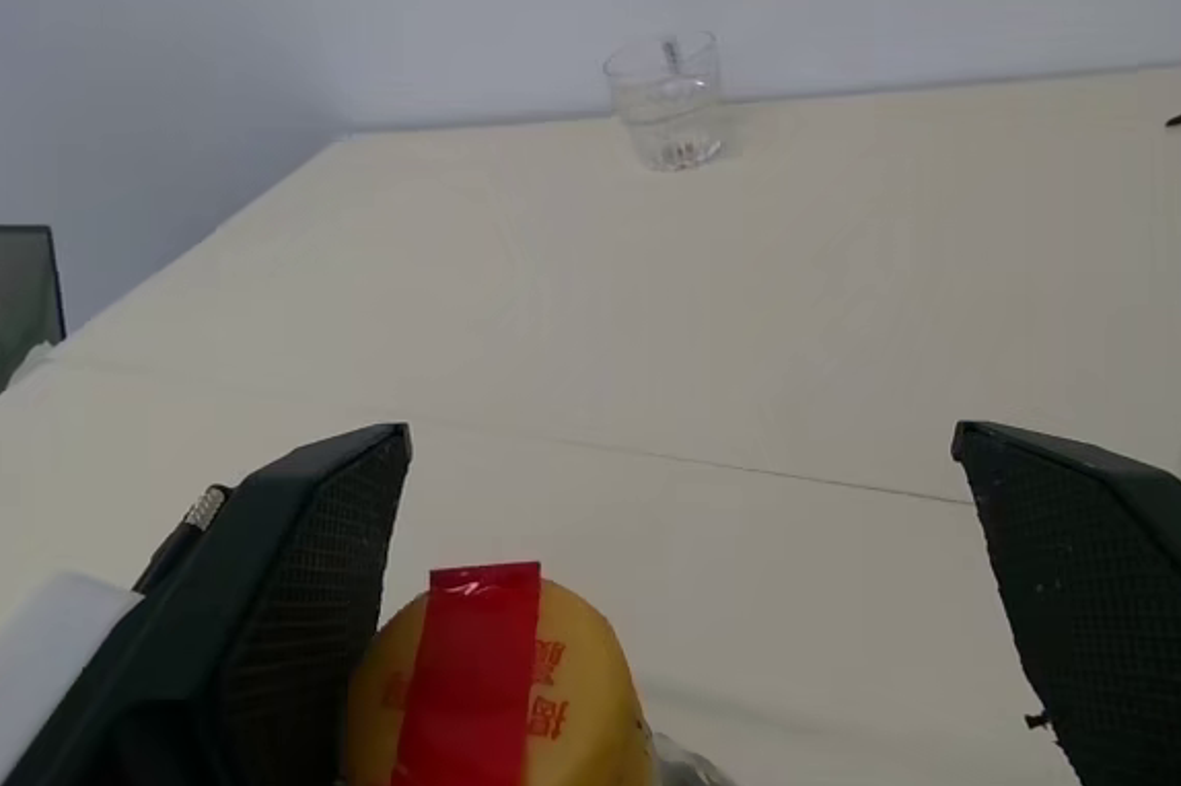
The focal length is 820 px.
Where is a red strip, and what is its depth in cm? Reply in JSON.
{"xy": [457, 776], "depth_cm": 6.7}
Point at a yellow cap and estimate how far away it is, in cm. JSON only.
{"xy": [591, 776], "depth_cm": 6.9}
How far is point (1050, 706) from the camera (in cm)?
8.1
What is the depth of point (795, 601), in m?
0.30
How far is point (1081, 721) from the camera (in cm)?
7.6
